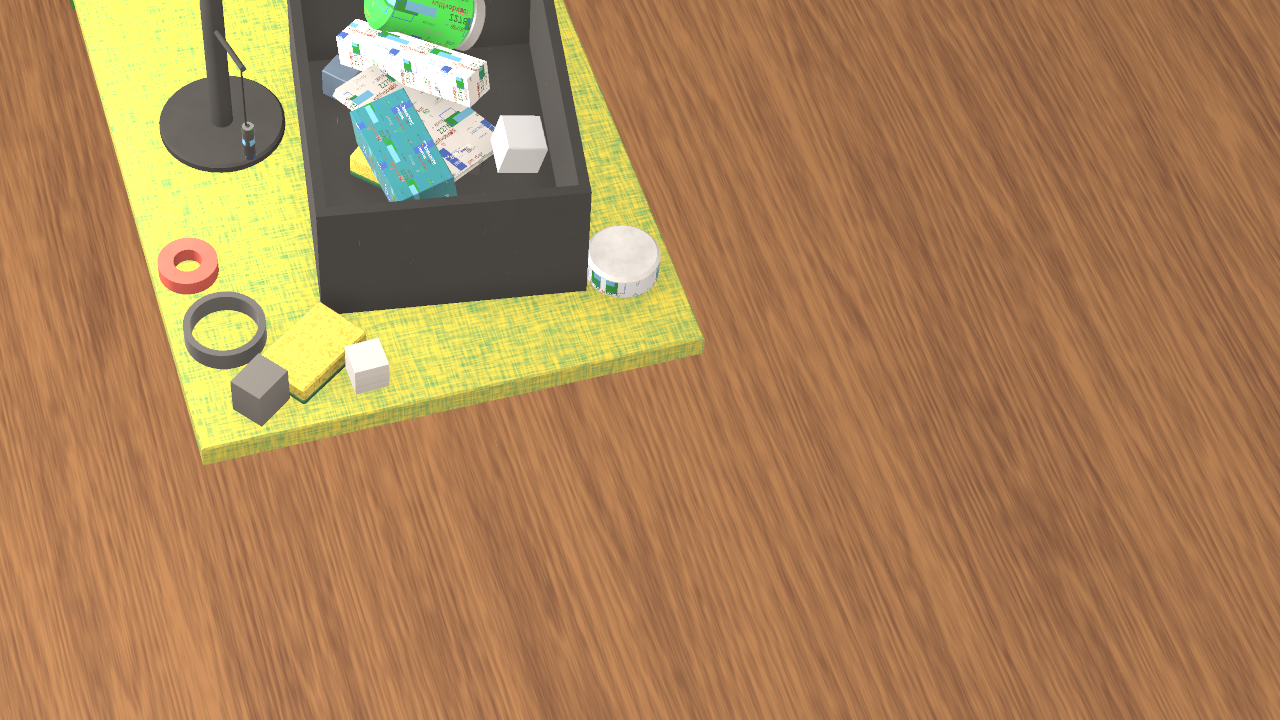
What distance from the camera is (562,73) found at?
3.314 metres

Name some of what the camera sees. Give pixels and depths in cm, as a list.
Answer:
- sponge [314,350]: 323.9 cm

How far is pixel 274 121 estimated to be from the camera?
3458 millimetres

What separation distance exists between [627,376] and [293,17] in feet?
4.089

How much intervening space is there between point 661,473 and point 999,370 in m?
0.560

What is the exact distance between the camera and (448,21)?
339.0 cm

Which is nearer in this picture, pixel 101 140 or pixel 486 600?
pixel 486 600

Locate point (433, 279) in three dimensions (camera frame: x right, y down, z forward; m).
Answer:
(-0.230, -0.090, 3.283)

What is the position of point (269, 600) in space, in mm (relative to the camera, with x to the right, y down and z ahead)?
(-527, 342, 4186)

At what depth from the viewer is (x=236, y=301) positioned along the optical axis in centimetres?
328.6

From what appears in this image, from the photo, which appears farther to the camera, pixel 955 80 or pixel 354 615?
pixel 955 80

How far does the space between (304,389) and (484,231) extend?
262 mm

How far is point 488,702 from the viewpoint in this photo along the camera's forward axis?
4101mm

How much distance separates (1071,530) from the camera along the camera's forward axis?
4.327 m

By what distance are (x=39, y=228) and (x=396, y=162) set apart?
4.941 feet

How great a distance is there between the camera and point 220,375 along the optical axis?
10.644 feet

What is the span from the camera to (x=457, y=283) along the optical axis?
10.812 feet
